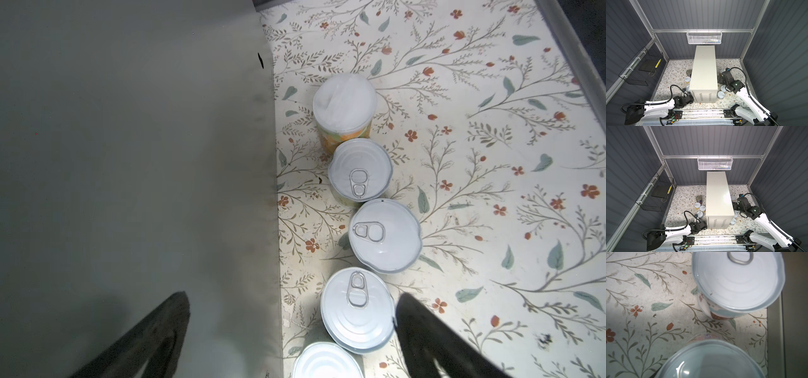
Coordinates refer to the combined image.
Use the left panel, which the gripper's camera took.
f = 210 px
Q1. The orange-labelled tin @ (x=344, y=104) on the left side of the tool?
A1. no

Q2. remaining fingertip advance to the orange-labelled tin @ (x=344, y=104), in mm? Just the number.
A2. 204

